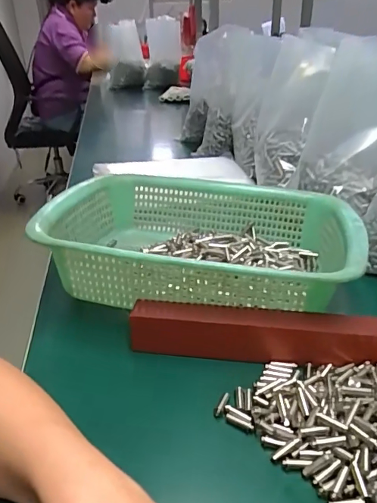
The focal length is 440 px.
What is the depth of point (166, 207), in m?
0.416
